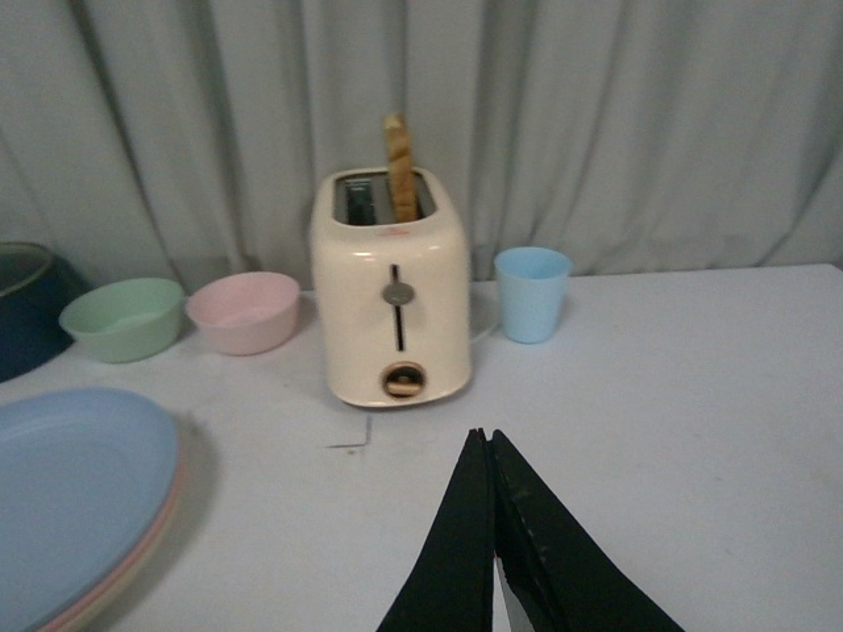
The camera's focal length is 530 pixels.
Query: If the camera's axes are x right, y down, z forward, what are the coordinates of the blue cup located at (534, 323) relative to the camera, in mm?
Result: [114, 1, 537]
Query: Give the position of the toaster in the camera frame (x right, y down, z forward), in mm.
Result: [-24, -32, 398]
